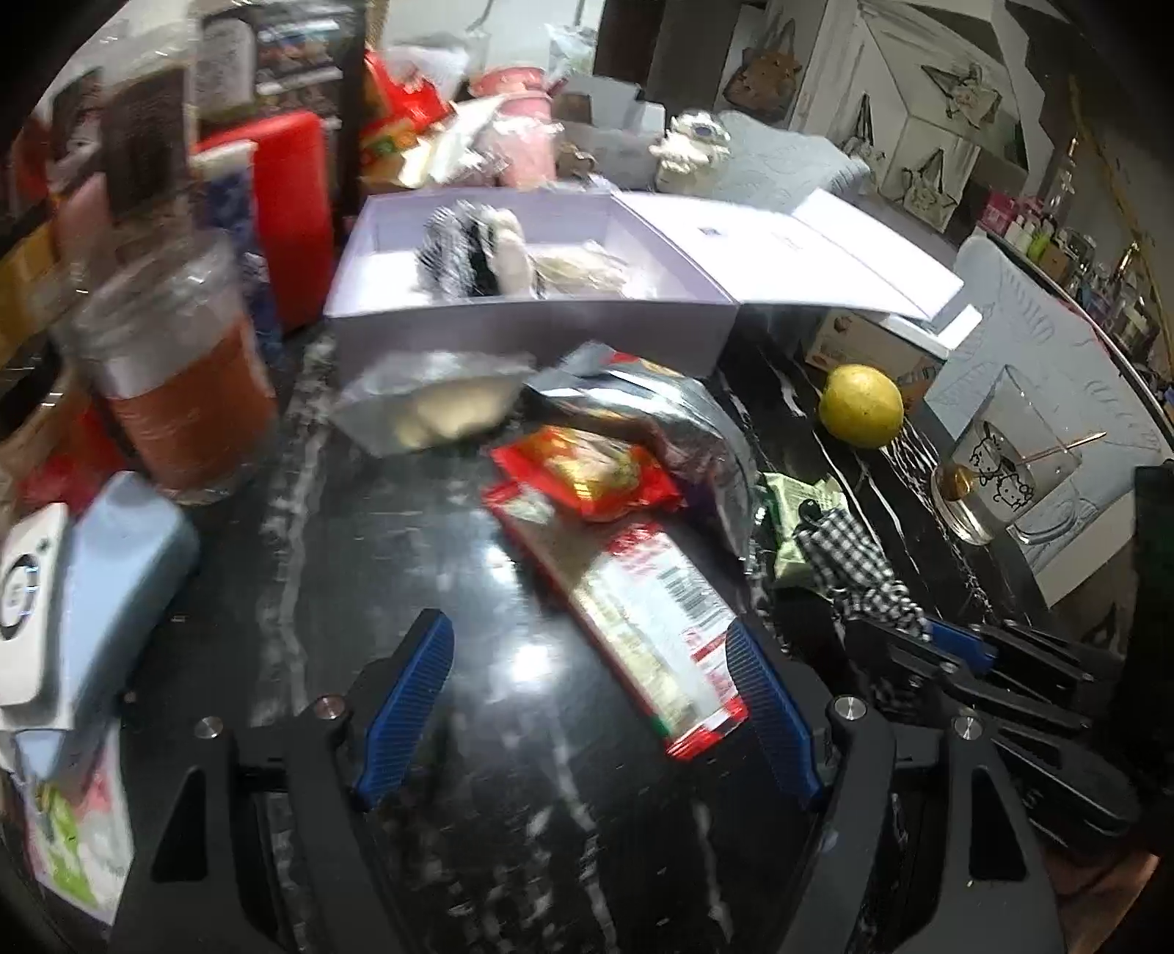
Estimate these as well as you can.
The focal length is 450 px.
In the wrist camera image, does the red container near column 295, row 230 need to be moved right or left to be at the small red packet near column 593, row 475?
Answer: Right
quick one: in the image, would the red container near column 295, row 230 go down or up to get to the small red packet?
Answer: Down
